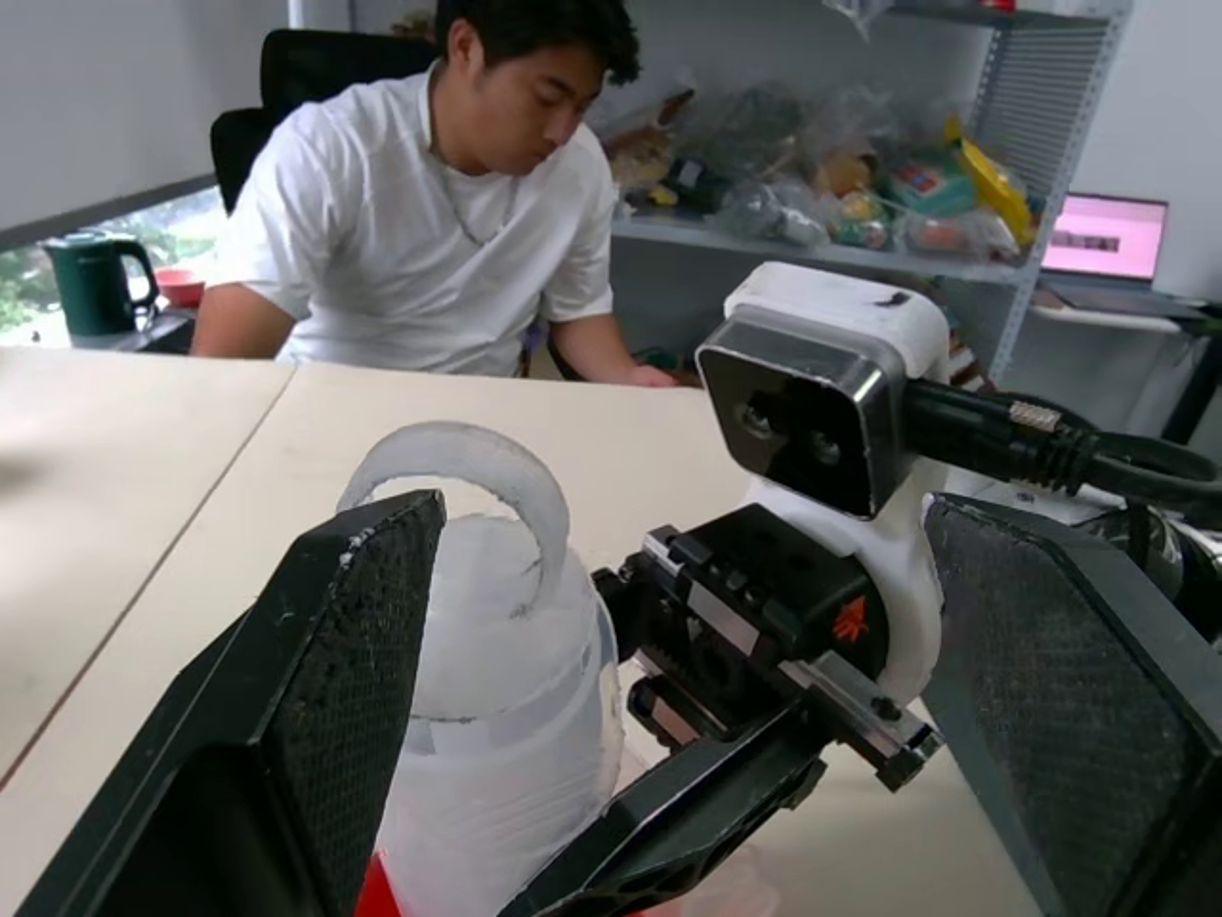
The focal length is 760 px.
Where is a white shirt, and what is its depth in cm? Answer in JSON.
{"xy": [346, 234], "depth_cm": 87.0}
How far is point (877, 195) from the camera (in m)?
1.526
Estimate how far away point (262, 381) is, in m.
0.588
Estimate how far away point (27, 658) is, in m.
0.322
